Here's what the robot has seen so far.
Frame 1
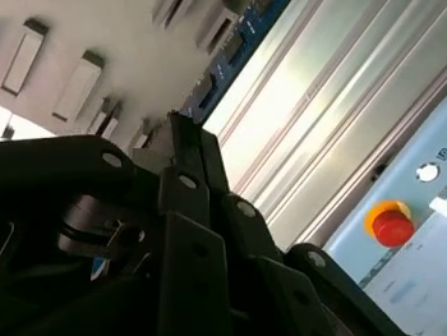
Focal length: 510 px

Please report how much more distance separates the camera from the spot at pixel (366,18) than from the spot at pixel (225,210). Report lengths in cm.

25.7cm

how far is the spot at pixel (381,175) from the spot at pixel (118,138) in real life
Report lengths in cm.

21.1cm

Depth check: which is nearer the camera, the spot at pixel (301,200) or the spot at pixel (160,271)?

the spot at pixel (160,271)

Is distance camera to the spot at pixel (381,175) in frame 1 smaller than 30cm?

no

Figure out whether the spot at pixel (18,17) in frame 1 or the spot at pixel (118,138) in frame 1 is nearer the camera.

the spot at pixel (18,17) in frame 1

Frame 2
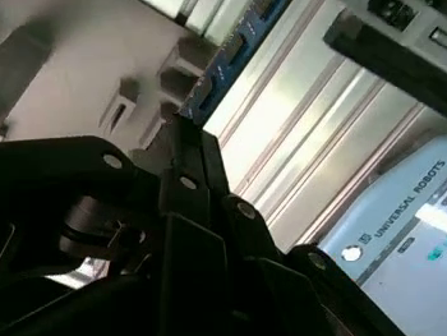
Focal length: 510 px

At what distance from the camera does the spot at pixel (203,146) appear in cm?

15.4cm

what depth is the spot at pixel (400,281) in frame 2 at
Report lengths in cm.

47.8cm

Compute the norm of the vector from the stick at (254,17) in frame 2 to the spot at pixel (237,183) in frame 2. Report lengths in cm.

28.0cm

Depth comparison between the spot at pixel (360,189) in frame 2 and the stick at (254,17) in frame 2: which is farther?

the spot at pixel (360,189) in frame 2

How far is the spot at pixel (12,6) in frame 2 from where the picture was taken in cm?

34.9cm

